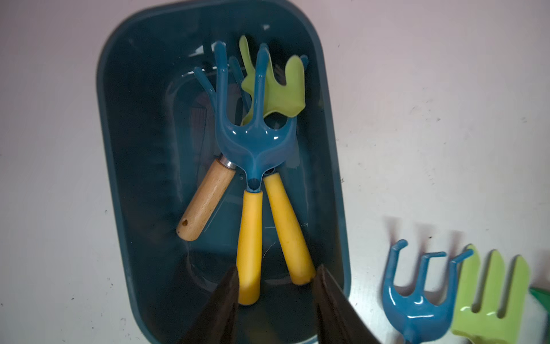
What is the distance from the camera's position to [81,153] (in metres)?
0.206

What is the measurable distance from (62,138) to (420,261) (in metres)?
0.404

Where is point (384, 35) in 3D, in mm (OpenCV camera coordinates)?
(113, -131, 200)

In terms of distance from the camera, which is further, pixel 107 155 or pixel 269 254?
pixel 269 254

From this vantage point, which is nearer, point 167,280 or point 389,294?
point 167,280

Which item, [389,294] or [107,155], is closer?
[107,155]

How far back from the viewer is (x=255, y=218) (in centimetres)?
17.5

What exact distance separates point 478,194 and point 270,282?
0.236 m

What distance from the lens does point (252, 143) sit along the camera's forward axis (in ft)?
0.533

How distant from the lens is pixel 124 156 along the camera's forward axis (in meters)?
0.145

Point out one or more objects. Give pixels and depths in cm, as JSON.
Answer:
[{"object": "storage box", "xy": [131, 155], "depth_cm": 15.2}, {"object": "wooden handle", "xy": [205, 205], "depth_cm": 18.9}, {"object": "hand rake", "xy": [253, 166], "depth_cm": 16.7}]

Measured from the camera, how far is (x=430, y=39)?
0.200 meters

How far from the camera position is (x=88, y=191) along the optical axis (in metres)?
0.207

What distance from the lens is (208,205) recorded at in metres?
0.190

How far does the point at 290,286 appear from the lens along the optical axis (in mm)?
195

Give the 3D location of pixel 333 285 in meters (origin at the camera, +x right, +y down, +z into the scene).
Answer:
(0.024, 0.044, 0.079)

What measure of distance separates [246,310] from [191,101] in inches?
7.85

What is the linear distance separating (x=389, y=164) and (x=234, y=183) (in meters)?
0.165
